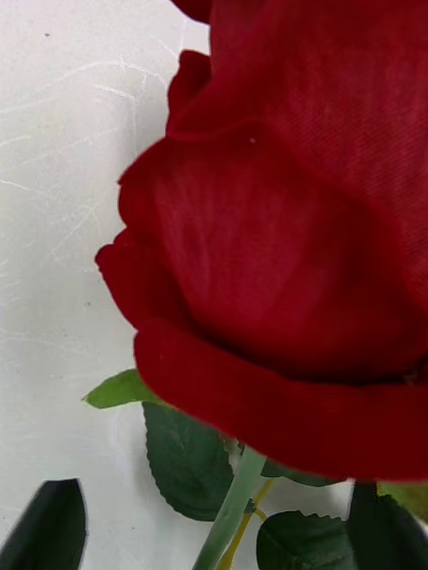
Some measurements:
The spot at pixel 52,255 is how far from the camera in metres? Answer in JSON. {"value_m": 0.112}
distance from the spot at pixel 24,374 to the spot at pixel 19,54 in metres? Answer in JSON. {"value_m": 0.090}
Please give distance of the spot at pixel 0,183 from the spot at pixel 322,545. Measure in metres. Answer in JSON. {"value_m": 0.140}
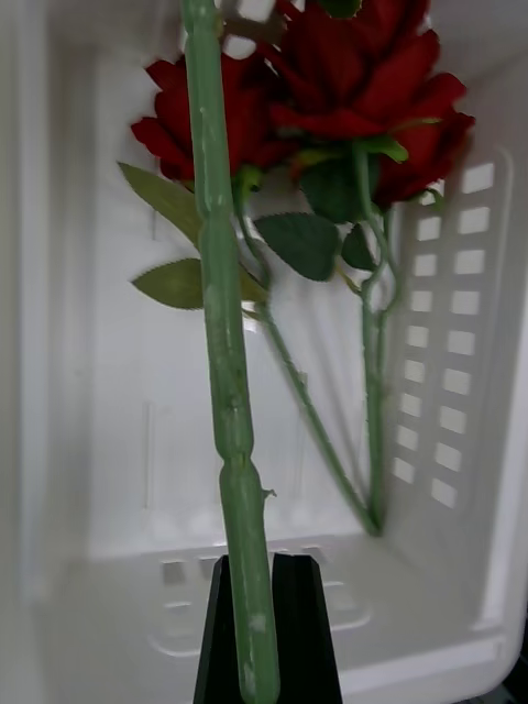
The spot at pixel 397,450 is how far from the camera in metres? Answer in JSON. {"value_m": 0.322}
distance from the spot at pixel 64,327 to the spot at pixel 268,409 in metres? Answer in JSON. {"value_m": 0.142}
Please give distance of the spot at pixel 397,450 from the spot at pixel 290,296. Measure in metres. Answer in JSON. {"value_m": 0.141}
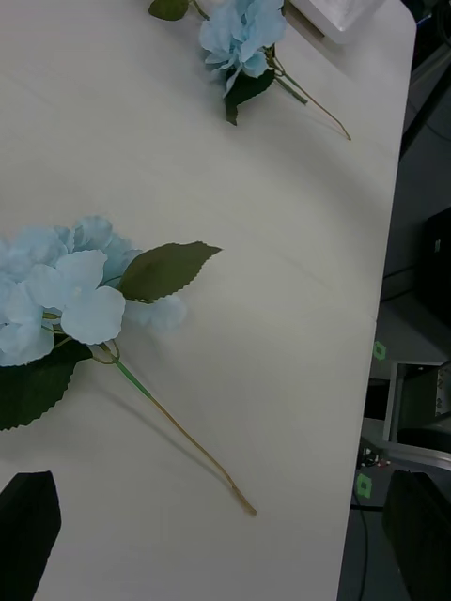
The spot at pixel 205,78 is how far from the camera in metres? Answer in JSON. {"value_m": 0.489}
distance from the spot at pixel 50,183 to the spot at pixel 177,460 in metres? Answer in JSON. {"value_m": 0.284}
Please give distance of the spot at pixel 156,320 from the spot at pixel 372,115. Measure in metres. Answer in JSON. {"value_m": 0.588}
